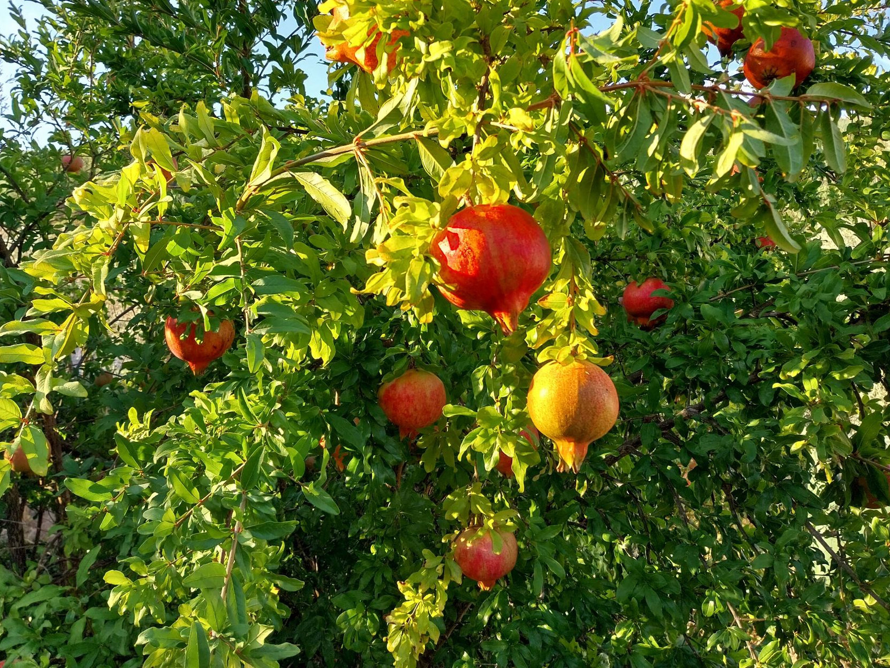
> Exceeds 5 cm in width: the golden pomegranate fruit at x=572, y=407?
Yes
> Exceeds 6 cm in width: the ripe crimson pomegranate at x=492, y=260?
Yes
